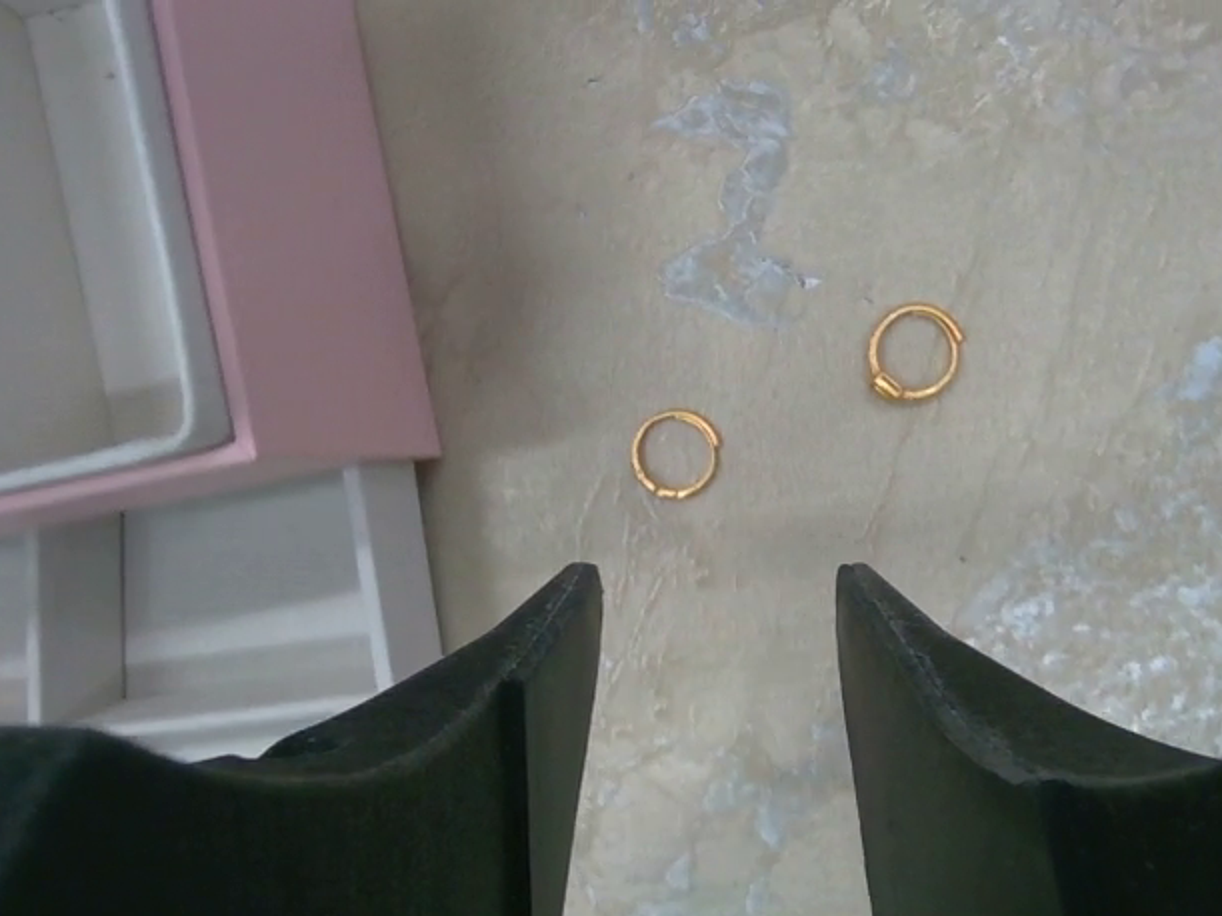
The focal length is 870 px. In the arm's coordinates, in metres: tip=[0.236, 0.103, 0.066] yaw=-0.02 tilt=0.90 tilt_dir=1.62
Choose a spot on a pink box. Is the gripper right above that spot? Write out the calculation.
Pink box: at (265, 79)
Where the gripper would land: (741, 556)
Error right in the picture: about -0.085 m
Error up in the picture: about 0.094 m
Picture right, in the arm's axes = (cos(yaw), sin(yaw)) = (cos(-0.02), sin(-0.02)) = (1.000, -0.020)
Picture up, in the arm's axes = (-sin(yaw), cos(yaw)) = (0.020, 1.000)
Move = error right * picture right + error up * picture up = -0.085 * (1.000, -0.020) + 0.094 * (0.020, 1.000) = (-0.083, 0.096) m
Target = tip + move = (0.236, 0.103) + (-0.083, 0.096) = (0.153, 0.199) m
Distance to move = sqrt((-0.083)^2 + 0.096^2) = 0.127 m
Lined up (within 0.02 m)? 0.127 >= 0.02, so no
